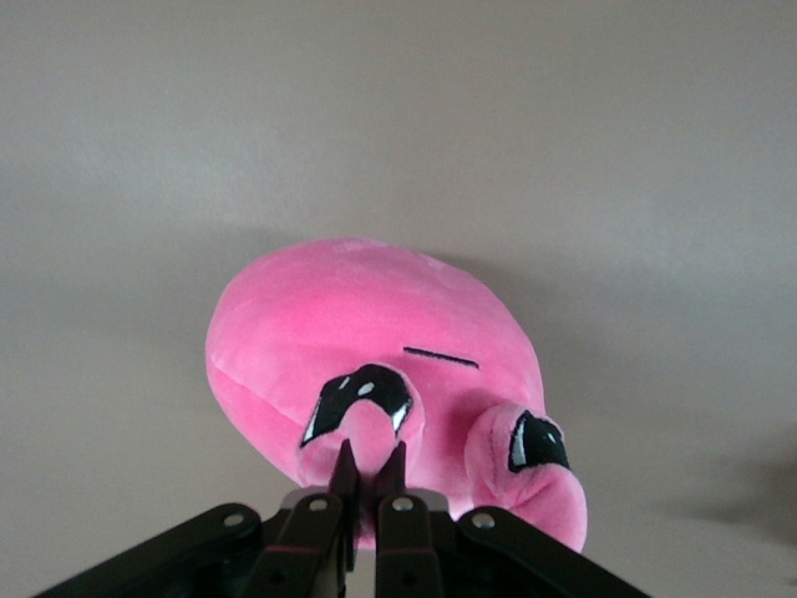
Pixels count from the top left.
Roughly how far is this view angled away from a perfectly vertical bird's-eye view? About 9°.
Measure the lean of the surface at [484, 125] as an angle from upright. About 90°.
